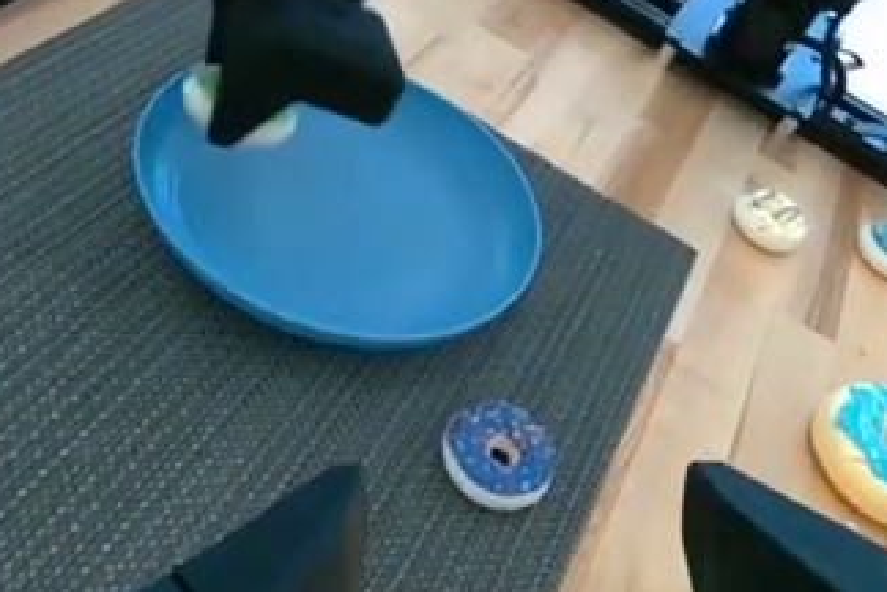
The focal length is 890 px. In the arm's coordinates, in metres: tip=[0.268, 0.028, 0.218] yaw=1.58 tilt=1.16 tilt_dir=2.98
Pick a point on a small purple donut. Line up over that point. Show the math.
Small purple donut: at (496, 450)
Going straight down, the gripper lands: below the image
Error right in the image ≈ 0.085 m
Error up in the image ≈ 0.178 m
Image right, in the arm's axes = (cos(yaw), sin(yaw)) = (cos(1.58), sin(1.58)) = (-0.009, 1.000)
Image up, in the arm's axes = (-sin(yaw), cos(yaw)) = (-1.000, -0.009)
Move = error right × image right + error up × image up = 0.085 × (-0.009, 1.000) + 0.178 × (-1.000, -0.009) = (-0.179, 0.083) m
New position = tip + move = (0.268, 0.028) + (-0.179, 0.083) = (0.089, 0.111) m
Distance to move = √((-0.179)² + 0.083²) = 0.197 m
Lined up to begin with (within 0.02 m)? 0.197 ≥ 0.02, so no
